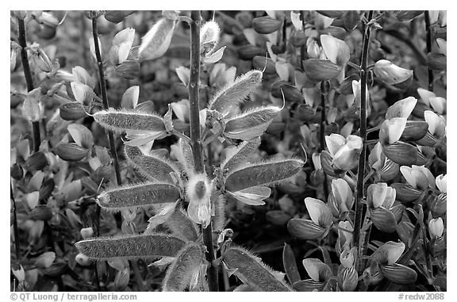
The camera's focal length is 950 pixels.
Along its longest axis, how long is the fuzzy seed pod at pixel (131, 246)?
[1] 2.7 centimeters
[2] 4.1 centimeters
Answer:
[2]
Width of the fuzzy seed pod at pixel (131, 246) please. Use centimeters.
Answer:
0.9 centimeters.
Need depth of the vertical stalk at pixel (198, 134) from the camera.
[1] 8.1 centimeters
[2] 16.9 centimeters
[3] 35.1 centimeters
Answer:
[3]
